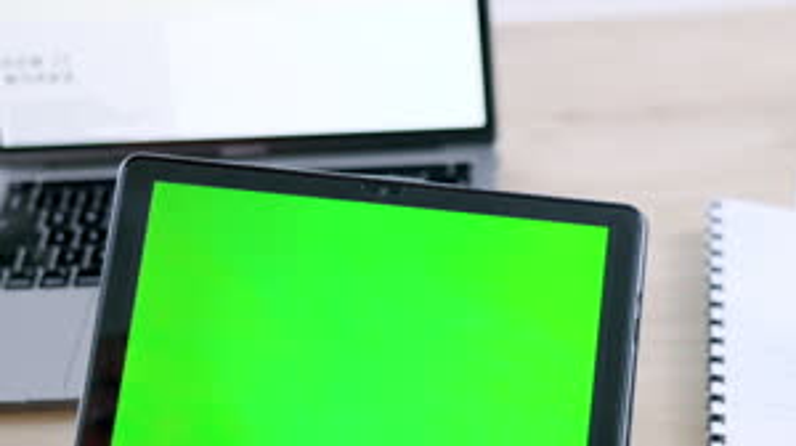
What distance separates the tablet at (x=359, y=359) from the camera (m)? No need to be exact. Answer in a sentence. The range from the camera to the tablet at (x=359, y=359) is 1.14 m.
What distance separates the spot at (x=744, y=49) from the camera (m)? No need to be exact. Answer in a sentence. The range from the camera to the spot at (x=744, y=49) is 1.47 m.
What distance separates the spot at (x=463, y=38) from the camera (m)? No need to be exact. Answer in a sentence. The range from the camera to the spot at (x=463, y=38) is 1.33 m.
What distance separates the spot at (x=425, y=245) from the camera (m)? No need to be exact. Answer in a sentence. The range from the camera to the spot at (x=425, y=245) is 1.14 m.
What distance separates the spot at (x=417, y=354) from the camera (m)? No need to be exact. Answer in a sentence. The range from the camera to the spot at (x=417, y=354) is 1.14 m.
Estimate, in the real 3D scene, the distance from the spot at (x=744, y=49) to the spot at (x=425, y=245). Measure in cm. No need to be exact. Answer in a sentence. In the real scene, the spot at (x=744, y=49) and the spot at (x=425, y=245) are separated by 39 cm, point to point.
